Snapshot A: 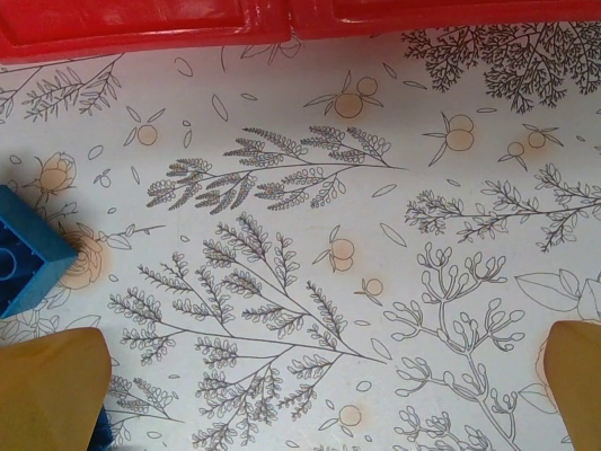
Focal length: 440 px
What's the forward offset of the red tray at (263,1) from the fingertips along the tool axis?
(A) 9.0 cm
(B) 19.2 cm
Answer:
A
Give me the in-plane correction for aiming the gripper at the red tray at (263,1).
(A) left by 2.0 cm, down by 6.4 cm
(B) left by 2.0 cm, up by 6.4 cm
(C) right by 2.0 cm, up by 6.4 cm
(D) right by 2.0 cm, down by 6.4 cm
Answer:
B
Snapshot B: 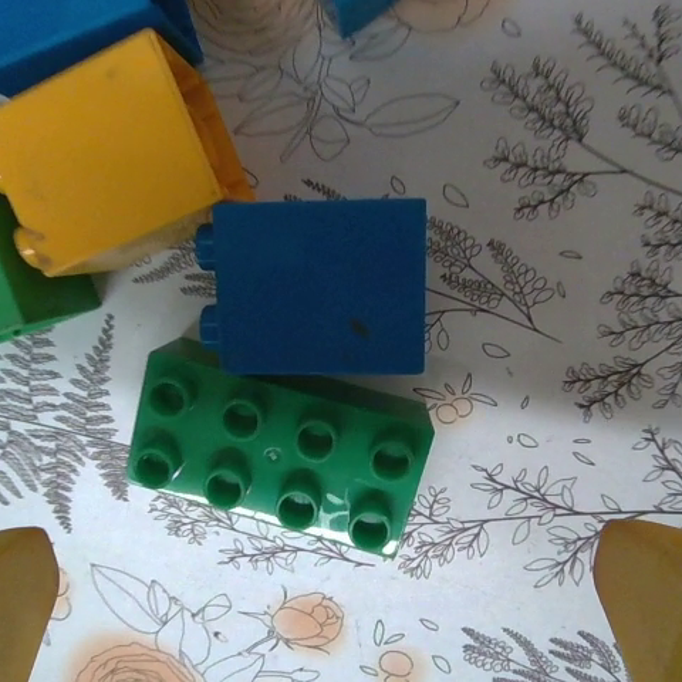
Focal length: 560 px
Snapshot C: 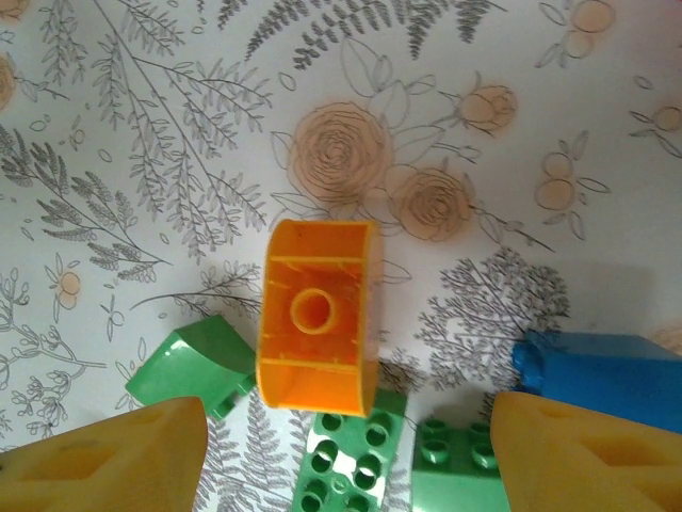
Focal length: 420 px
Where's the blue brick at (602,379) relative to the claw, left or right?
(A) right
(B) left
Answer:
A
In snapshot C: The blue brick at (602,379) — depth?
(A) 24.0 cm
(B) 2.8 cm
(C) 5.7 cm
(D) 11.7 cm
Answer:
D
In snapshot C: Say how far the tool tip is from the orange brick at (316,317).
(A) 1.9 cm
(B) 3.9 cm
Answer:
B
